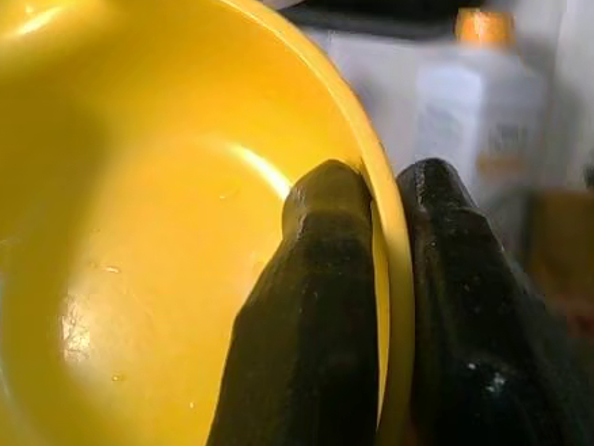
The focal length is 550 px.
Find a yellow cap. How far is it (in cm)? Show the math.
Pixel: (478, 27)
Edge pixels: (456, 26), (512, 30)
Apparent size = √((512 − 456)² + (30 − 26)²) = 56 px
Actual size ≈ 4.0 cm
Distance = focal length × actual size ÷ apparent size = 550 × 4.0 ÷ 56 = 39.3 cm
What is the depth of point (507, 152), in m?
0.39
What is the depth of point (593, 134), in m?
0.47
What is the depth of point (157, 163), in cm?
13.5
